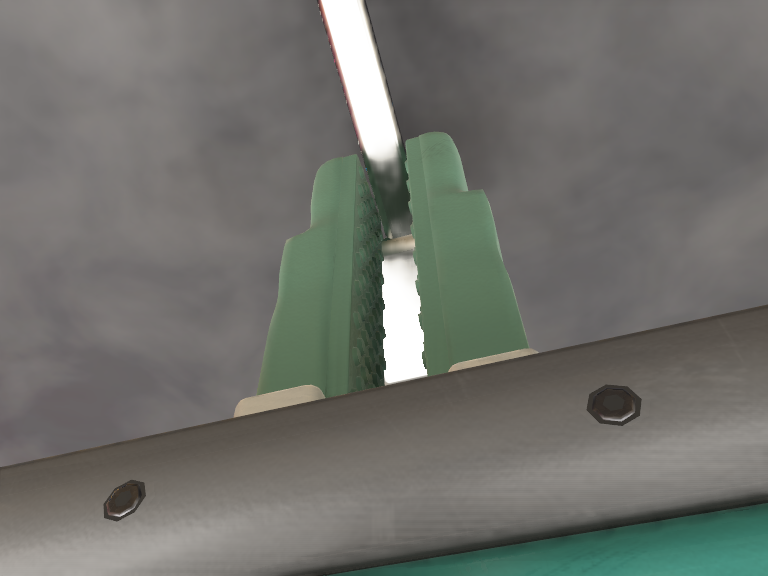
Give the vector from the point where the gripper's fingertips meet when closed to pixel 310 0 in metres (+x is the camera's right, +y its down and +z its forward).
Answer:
(-0.020, -0.046, 0.006)

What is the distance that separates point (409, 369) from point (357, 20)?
0.08m

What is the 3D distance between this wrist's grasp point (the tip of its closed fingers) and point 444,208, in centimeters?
3.8

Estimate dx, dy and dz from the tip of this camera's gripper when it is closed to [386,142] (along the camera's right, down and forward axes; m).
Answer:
(-0.001, -0.008, -0.007)

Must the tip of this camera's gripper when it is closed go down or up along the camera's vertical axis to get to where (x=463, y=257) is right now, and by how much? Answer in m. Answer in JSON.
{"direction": "down", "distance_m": 0.020}

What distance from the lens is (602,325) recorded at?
0.744 ft

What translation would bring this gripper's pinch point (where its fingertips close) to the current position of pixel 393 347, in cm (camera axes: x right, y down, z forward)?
(0.0, 4.0, 1.0)

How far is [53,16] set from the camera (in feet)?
0.52

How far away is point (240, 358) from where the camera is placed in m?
0.23

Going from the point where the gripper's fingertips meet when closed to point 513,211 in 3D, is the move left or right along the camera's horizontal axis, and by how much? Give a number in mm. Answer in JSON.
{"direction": "right", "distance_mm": 38}

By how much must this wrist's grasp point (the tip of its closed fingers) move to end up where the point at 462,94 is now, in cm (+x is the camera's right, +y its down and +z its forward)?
(1.9, -2.8, 2.2)

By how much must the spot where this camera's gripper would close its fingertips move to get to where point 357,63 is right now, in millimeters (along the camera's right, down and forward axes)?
(-8, -23, -13)

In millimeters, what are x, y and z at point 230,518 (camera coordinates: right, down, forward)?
(-15, 22, 61)

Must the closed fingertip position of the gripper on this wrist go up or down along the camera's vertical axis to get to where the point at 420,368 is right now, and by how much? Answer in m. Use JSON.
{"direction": "down", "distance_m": 0.045}

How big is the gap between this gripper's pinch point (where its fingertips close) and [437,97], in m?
0.04

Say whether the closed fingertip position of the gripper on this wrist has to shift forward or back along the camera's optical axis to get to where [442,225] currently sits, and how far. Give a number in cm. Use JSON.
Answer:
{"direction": "back", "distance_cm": 4.0}

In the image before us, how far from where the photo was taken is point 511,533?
0.05 metres

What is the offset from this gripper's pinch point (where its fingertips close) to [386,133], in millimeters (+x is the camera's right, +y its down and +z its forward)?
(-1, -10, -8)
